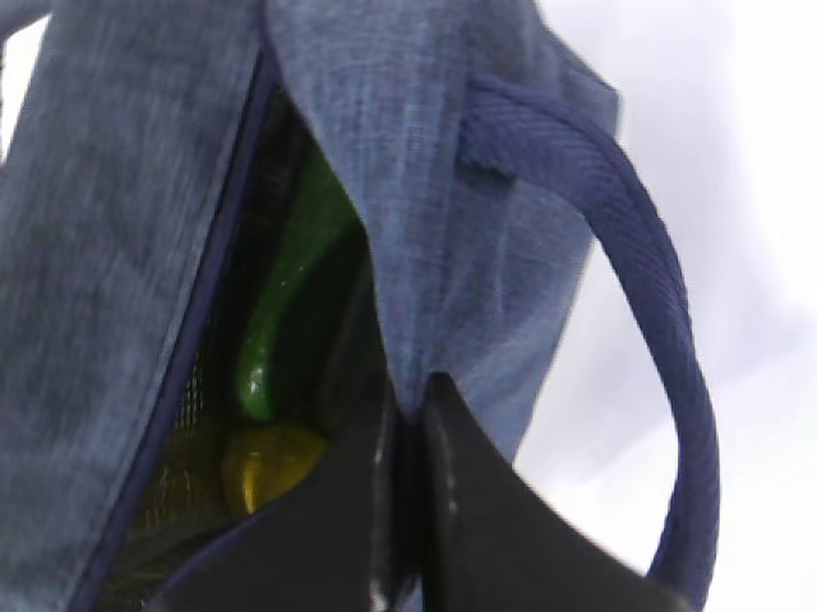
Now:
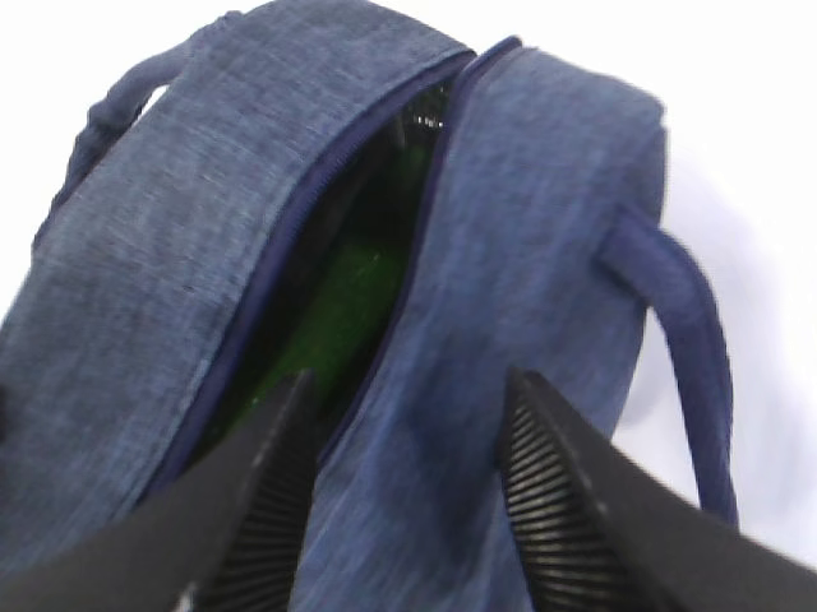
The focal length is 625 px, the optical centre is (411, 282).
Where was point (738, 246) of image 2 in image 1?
[710, 144]
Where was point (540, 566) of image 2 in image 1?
on the gripper
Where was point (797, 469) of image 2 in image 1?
[739, 359]
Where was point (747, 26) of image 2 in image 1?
out of view
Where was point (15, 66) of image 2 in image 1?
out of view
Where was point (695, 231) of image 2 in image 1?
[668, 127]
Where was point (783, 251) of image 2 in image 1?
[753, 149]
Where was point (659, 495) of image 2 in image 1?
on the gripper
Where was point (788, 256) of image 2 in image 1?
[757, 155]
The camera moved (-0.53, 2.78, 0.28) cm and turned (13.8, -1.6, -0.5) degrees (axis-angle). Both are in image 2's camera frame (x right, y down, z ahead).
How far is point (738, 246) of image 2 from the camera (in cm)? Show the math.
In image 1: (710, 144)
Lens distortion: small
Without the rotation = (710, 144) rotated by (-13.8, 1.6, 0.5) degrees = (725, 299)
Parallax in y = 299 - 246 = 53 px
Pixels from centre = 299 - 282 = 17 px
Depth = (focal length · move down - pixels from centre · move ahead) / parallax = (625 · 2.78 - 17 · 0.28) / 53 = (1737.5 - 4.76) / 53 = 1732.74 / 53 = 32.7 cm
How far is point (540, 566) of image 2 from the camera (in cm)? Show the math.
In image 1: it moves with the camera, so can't triangulate
Estimated depth ≈ 9.6 cm
